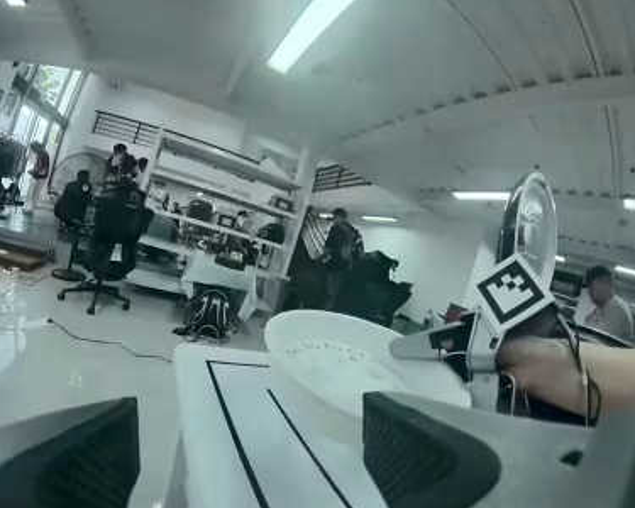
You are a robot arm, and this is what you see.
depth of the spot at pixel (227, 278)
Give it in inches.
Estimated at 93.6 in.
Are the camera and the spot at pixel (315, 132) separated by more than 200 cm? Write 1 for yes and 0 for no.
1
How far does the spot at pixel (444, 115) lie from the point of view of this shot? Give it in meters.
Looks like 2.642 m.
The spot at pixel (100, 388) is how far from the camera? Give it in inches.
37.4 in from the camera.
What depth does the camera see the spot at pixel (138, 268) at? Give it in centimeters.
I'd estimate 279.2 cm.
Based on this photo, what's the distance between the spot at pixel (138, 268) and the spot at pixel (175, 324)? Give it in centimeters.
It's about 130.5 cm.
